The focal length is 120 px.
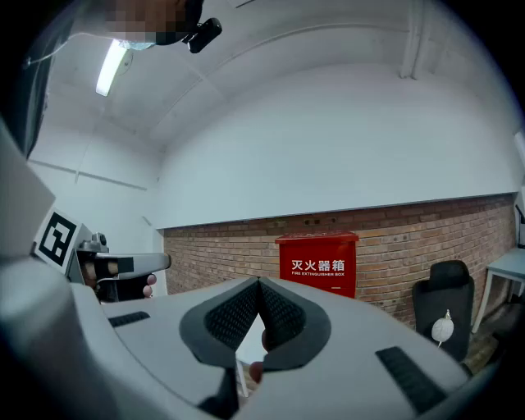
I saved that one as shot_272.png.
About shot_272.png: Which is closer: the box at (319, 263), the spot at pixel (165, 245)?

the box at (319, 263)

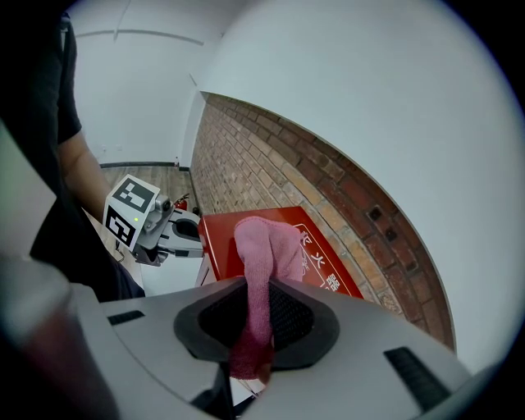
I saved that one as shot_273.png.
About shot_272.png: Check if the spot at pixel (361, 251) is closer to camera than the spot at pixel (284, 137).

yes

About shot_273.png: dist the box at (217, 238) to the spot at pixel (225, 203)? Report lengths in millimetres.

919 mm

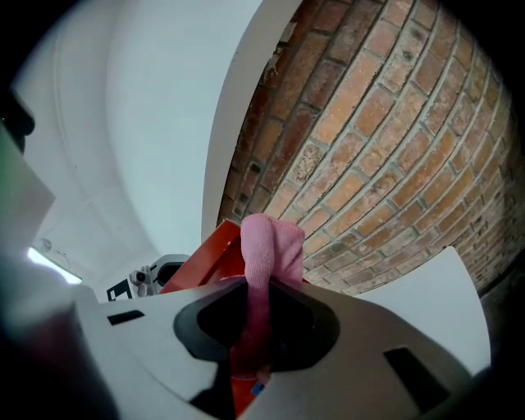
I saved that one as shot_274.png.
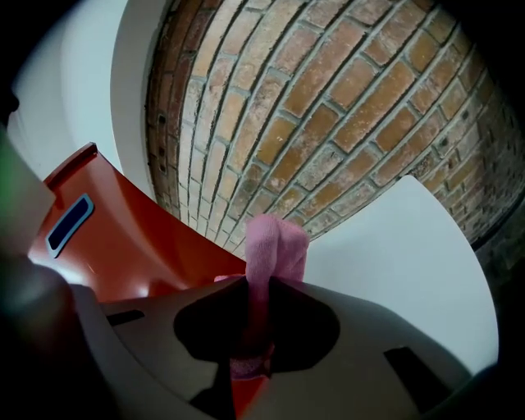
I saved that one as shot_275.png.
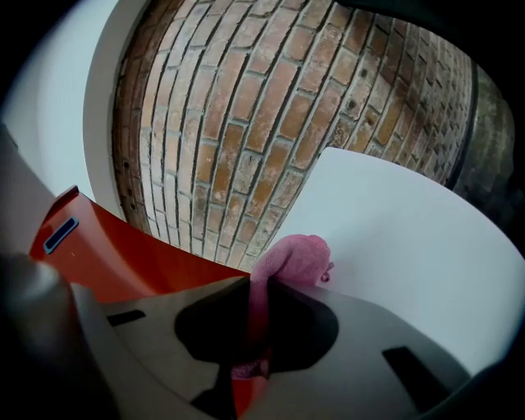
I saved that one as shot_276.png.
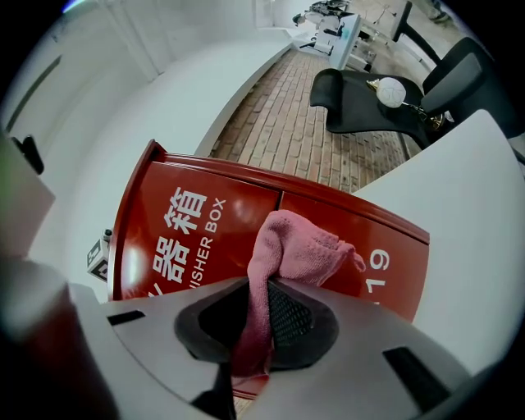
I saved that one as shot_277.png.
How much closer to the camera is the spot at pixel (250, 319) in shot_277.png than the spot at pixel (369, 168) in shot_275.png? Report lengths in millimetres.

113 mm

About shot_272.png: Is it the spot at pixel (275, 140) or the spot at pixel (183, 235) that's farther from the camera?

the spot at pixel (183, 235)

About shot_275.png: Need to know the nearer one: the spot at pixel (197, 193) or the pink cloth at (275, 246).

the pink cloth at (275, 246)

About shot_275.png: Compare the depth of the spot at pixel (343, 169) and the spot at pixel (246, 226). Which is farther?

the spot at pixel (246, 226)

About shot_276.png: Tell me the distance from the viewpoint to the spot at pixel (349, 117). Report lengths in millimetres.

216 mm

